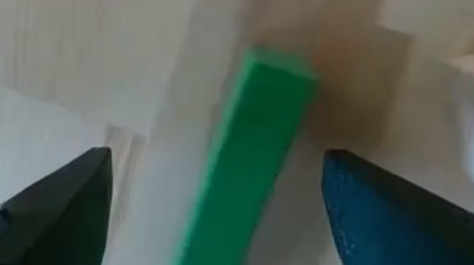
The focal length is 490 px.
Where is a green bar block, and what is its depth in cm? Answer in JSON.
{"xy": [263, 113], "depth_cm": 11.4}
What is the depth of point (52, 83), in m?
0.14
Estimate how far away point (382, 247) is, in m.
0.08
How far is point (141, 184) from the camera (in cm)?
14.1
